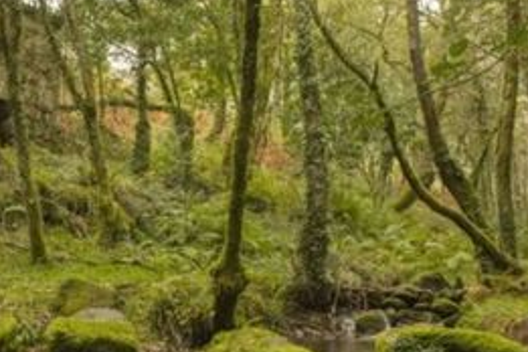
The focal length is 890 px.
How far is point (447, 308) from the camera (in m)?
10.312
